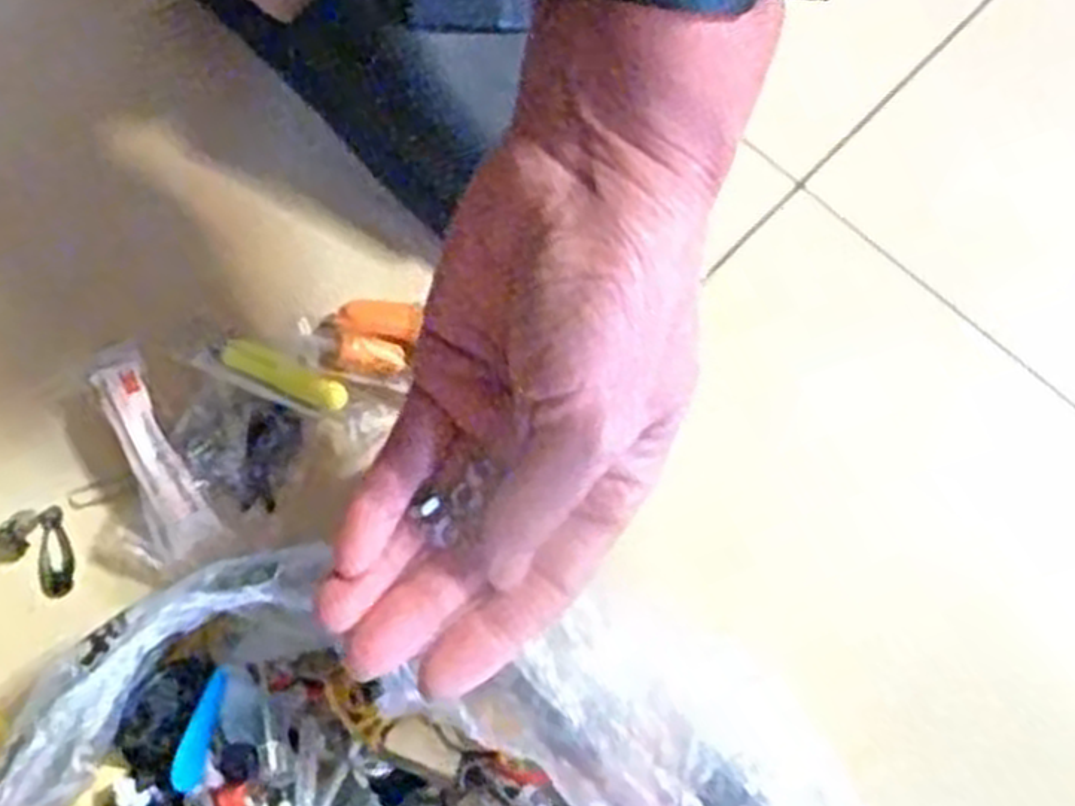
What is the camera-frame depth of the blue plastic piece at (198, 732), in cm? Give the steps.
Opposite edges: (216, 668), (184, 796)
Actual size parallel to the image plane ≈ 4.0 cm
Apparent size = √((216 - 184)² + (796 - 668)²) = 132 px
Focal length ≈ 1180 px
Depth = focal length × actual size / apparent size = 1180 × 4.0 / 132 = 35.8 cm
